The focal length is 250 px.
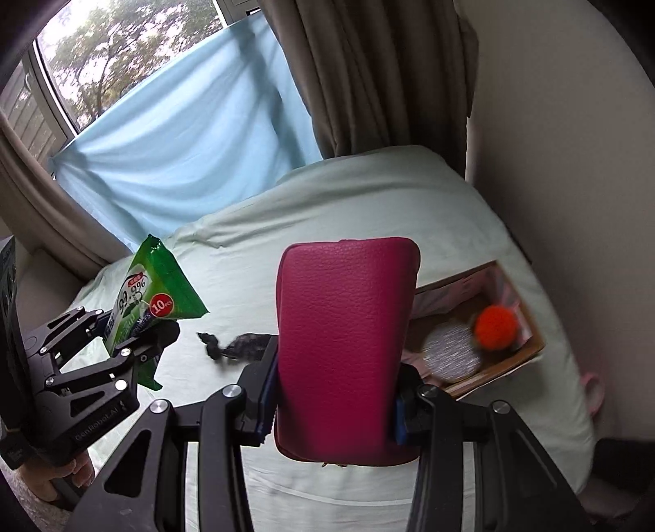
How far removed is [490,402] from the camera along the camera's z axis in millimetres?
279

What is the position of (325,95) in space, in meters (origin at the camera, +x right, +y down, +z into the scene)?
(-0.006, -0.471, 0.535)

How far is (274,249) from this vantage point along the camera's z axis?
22.75 inches

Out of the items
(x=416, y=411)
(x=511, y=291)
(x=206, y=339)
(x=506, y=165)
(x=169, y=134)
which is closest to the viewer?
(x=416, y=411)

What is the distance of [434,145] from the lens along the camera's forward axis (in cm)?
70.2

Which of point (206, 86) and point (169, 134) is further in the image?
point (169, 134)

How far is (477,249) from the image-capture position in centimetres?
42.8

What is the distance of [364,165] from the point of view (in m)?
0.616

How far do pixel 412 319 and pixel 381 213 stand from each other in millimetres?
264

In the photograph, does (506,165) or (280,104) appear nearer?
(506,165)

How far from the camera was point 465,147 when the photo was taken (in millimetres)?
648

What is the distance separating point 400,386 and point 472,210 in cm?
53.0

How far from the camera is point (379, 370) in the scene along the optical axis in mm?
75

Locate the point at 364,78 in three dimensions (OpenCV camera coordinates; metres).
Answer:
(0.100, -0.539, 0.527)

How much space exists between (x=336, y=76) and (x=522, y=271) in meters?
0.623

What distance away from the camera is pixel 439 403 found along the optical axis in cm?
6.7

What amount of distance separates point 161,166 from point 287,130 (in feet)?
1.669

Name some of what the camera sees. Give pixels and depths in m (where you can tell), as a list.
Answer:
- orange pompom (495, 327): 0.287 m
- magenta zip pouch (348, 348): 0.079 m
- cardboard box (512, 364): 0.230 m
- crumpled black cloth (242, 346): 0.428 m
- blue sheet (184, 135): 0.686 m
- wall (553, 143)
